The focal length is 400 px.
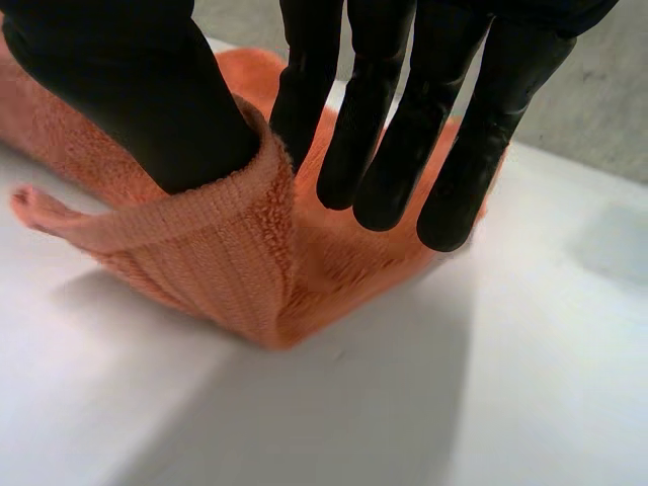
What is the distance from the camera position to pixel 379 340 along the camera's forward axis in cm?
14.5

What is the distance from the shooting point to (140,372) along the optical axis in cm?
11.1

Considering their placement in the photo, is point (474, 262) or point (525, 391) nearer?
point (525, 391)

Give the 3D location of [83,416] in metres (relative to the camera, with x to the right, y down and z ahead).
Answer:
(-0.058, 0.044, 0.097)

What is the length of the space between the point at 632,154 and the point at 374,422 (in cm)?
60.6

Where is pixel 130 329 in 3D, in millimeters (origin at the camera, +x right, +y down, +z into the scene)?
(-59, 28, 122)

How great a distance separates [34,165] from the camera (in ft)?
0.605

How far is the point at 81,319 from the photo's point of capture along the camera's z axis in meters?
0.120

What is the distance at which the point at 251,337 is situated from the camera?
128 mm

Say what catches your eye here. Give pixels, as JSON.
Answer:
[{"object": "towel", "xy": [223, 253]}]

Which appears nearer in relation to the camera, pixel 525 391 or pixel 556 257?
pixel 525 391

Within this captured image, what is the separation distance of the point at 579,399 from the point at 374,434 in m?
0.086

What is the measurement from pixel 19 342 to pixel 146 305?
3.5 cm

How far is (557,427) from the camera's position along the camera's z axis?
13.0 cm

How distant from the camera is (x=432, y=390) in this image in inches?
5.17

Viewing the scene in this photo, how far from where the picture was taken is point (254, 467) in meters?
0.097

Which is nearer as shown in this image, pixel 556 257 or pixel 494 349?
pixel 494 349

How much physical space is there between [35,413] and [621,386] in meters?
0.198
